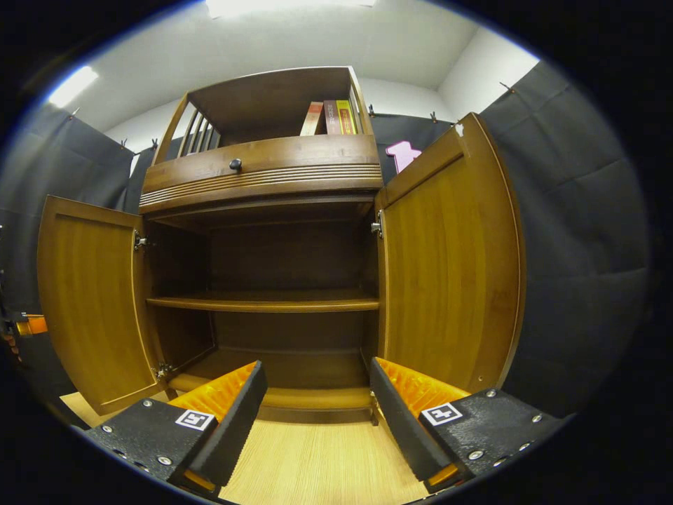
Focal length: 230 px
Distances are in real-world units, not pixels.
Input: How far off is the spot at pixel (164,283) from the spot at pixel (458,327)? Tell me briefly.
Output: My estimate is 65.6 cm.
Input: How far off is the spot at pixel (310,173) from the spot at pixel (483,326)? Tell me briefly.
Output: My estimate is 39.0 cm.
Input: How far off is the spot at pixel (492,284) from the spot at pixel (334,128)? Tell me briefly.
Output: My estimate is 64.4 cm.
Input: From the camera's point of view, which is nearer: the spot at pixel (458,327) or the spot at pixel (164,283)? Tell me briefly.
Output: I'd say the spot at pixel (458,327).
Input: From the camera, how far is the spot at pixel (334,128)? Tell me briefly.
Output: Depth: 58.8 cm.
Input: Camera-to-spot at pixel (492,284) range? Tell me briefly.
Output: 14.7 cm.
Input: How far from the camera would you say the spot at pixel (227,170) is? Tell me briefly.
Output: Roughly 40.2 cm.
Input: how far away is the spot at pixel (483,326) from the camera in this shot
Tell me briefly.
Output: The spot at pixel (483,326) sits about 15.1 cm away.
